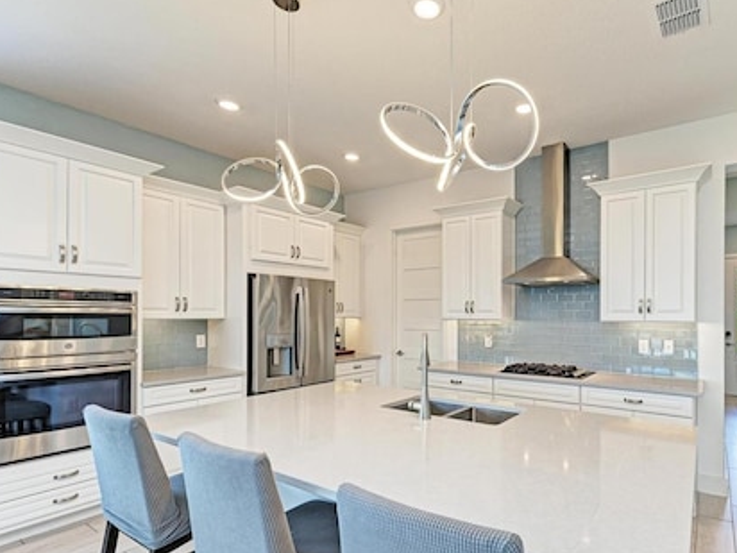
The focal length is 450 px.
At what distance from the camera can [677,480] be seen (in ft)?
3.94

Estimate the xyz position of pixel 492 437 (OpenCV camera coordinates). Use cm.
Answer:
(51, 65, 172)

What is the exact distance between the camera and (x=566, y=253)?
391cm

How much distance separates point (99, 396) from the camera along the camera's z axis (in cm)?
331

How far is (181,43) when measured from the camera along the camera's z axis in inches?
112

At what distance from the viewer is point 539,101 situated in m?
3.13

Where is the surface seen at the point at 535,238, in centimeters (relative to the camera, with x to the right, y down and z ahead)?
(165, -36, 419)

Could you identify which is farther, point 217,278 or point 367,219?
point 367,219

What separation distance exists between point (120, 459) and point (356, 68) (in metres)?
2.41

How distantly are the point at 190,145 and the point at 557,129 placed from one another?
3.24 metres

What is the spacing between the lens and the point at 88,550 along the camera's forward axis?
284 centimetres

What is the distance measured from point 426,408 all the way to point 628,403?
1875 millimetres

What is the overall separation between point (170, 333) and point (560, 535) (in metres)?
3.98

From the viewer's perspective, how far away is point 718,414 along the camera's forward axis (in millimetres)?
2934

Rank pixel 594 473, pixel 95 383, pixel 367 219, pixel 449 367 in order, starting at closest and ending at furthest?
1. pixel 594 473
2. pixel 95 383
3. pixel 449 367
4. pixel 367 219

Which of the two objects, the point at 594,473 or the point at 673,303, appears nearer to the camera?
the point at 594,473

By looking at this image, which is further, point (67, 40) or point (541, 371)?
point (541, 371)

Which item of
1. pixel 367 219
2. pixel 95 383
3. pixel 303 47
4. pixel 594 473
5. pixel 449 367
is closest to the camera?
pixel 594 473

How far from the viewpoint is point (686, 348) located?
10.5 feet

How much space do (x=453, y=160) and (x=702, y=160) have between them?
2.68 metres

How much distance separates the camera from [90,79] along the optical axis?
337 centimetres

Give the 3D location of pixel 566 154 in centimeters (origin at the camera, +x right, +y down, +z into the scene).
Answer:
(183, -111, 396)

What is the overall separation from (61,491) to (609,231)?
4234mm
